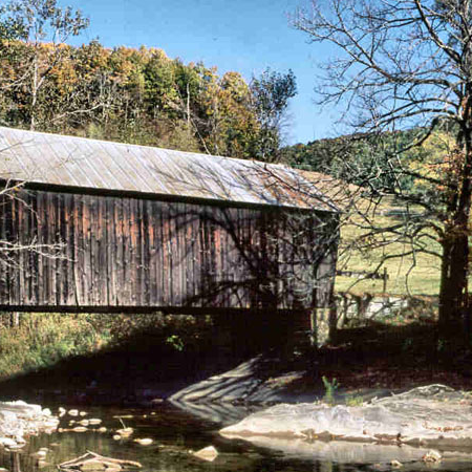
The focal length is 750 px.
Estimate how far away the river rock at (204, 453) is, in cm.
1060.2
